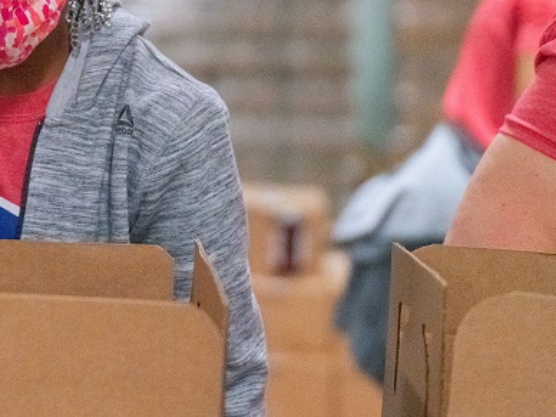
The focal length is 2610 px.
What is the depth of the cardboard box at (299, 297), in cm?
762.9
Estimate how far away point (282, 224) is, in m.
7.953
